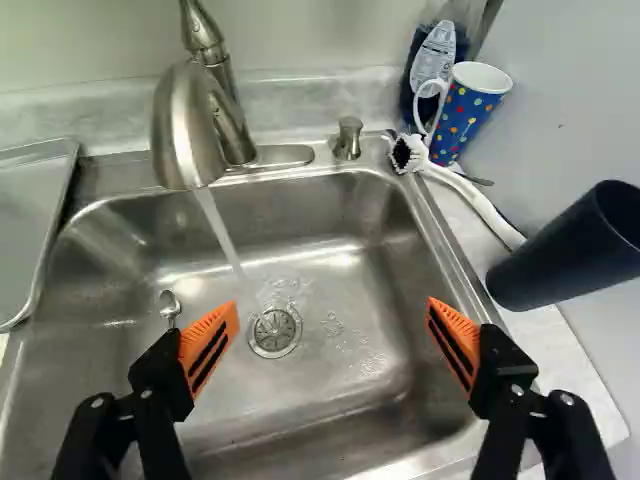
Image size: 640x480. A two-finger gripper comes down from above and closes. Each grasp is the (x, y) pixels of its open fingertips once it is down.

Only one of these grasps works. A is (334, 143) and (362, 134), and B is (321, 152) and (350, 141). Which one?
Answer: A

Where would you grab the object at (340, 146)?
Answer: [[330, 136], [366, 140]]

